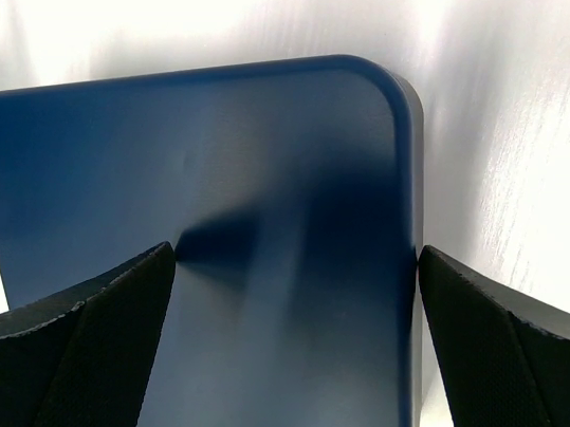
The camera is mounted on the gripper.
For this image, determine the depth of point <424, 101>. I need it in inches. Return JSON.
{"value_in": 6.7}
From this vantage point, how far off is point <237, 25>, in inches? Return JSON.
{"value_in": 7.6}
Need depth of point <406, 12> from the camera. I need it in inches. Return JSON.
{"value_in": 6.5}
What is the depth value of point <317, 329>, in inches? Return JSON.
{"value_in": 5.7}
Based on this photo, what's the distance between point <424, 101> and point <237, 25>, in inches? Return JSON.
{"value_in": 3.7}
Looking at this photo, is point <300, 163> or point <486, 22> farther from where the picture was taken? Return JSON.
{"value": "point <486, 22>"}
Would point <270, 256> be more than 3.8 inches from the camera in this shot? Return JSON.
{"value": true}
